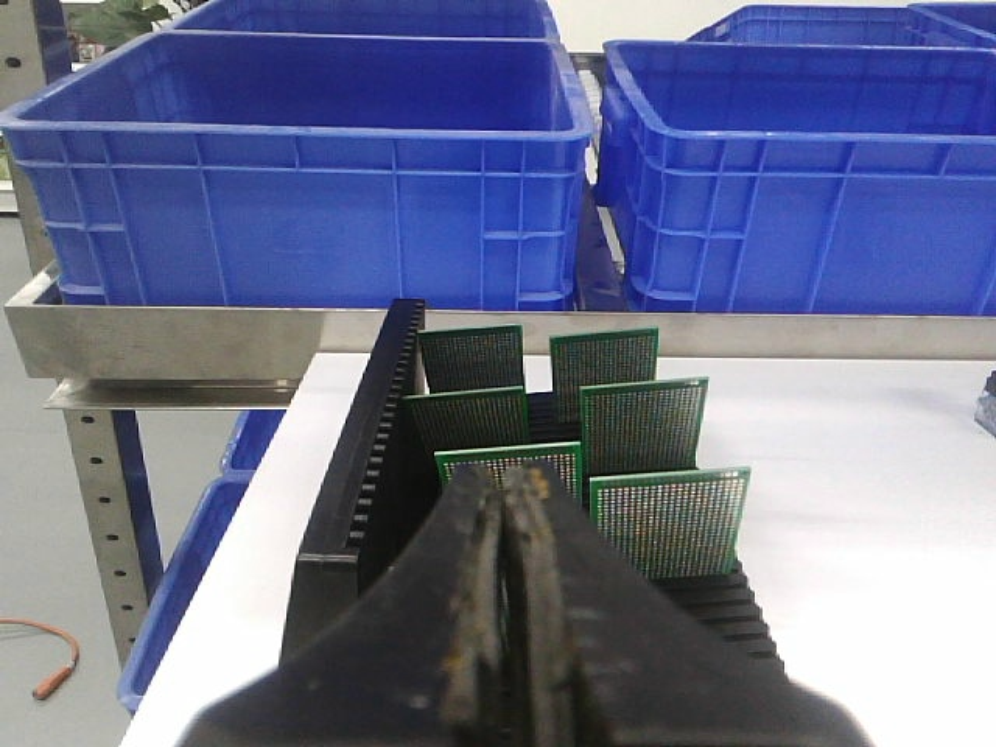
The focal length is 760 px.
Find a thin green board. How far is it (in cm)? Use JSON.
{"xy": [620, 357], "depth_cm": 41.6}
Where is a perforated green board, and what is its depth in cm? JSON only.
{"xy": [673, 522], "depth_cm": 30.8}
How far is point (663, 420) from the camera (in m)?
0.377
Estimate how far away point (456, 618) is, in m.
0.071
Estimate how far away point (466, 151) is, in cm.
52.9
